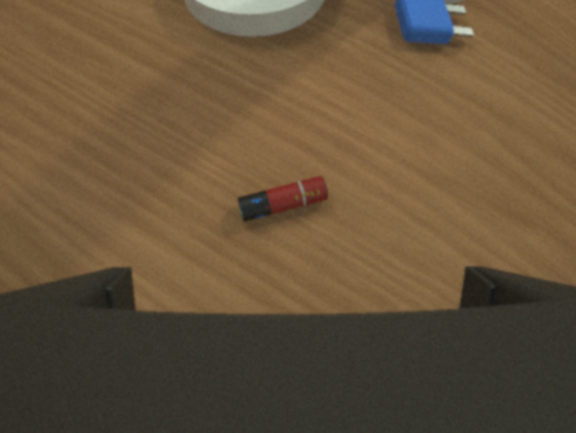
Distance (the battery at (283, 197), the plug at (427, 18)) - 16.7 centimeters
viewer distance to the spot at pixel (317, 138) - 26.2 centimeters
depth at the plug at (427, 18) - 27.0 centimeters
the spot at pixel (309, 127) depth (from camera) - 26.3 centimeters
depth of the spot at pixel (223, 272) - 23.9 centimeters
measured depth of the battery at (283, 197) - 23.6 centimeters
